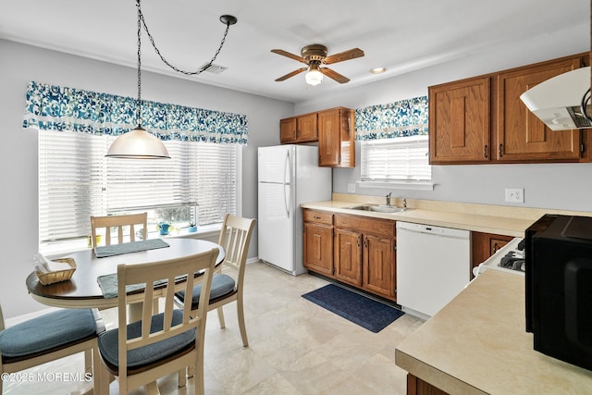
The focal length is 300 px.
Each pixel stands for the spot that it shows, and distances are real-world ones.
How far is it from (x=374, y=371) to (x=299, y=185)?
2.42m

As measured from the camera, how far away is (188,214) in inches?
161

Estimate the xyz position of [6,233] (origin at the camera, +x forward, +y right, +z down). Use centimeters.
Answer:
(276, -264, 33)

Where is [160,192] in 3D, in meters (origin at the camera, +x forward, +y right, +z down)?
(3.81, -1.71, -0.06)

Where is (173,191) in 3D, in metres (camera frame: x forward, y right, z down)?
(3.92, -1.59, -0.08)

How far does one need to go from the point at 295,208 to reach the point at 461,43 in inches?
99.3

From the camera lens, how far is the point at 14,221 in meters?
2.79

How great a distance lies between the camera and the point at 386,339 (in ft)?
8.36

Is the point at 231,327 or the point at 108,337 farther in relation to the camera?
the point at 231,327

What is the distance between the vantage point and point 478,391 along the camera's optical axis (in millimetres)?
664

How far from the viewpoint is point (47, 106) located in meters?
2.87

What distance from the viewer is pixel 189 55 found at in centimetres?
312

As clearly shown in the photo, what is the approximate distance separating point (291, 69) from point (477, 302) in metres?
3.19

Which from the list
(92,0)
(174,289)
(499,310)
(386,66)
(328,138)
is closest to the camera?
(499,310)

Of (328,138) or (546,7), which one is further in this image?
(328,138)

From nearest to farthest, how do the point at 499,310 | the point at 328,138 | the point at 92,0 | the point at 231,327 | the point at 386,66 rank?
the point at 499,310 → the point at 92,0 → the point at 231,327 → the point at 386,66 → the point at 328,138

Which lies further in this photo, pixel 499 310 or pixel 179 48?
pixel 179 48

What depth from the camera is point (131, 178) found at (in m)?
3.56

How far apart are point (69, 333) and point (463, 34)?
3597 millimetres

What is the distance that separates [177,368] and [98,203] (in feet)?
8.05

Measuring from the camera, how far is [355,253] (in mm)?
3469

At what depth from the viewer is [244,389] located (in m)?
1.96

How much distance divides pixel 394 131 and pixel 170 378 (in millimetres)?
3299
